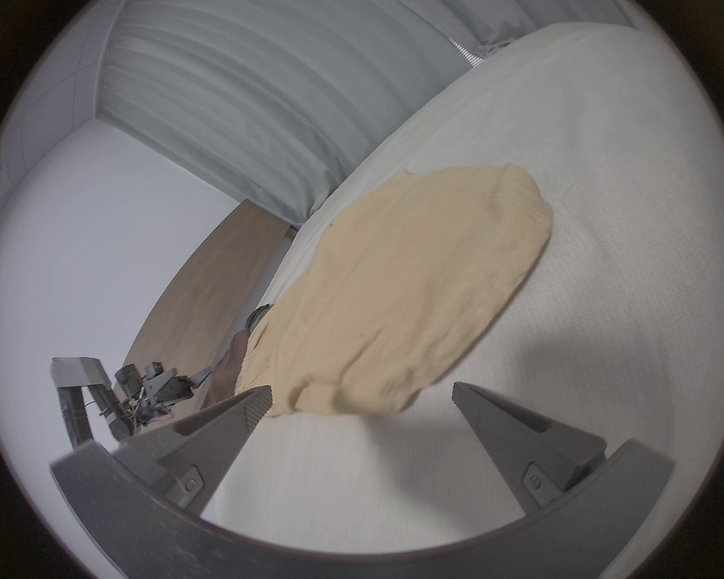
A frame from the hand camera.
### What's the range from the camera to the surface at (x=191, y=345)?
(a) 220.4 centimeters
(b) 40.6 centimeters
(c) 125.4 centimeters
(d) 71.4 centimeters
d

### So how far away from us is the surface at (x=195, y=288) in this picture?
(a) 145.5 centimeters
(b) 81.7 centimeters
b

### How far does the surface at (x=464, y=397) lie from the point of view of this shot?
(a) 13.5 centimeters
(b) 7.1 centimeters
b

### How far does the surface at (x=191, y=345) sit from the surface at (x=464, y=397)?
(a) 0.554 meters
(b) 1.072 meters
b

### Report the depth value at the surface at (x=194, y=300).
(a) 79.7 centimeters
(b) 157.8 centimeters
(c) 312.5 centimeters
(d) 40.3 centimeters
a

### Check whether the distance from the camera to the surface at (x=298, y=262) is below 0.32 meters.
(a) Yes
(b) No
b

